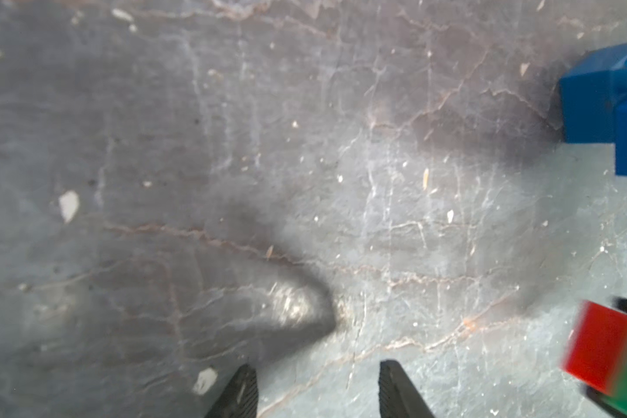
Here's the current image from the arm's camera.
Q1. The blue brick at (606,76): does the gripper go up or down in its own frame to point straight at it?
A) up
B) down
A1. A

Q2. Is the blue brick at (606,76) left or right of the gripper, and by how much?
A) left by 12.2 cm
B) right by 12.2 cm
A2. B

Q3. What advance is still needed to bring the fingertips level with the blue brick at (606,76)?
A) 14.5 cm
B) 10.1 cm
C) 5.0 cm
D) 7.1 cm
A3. D

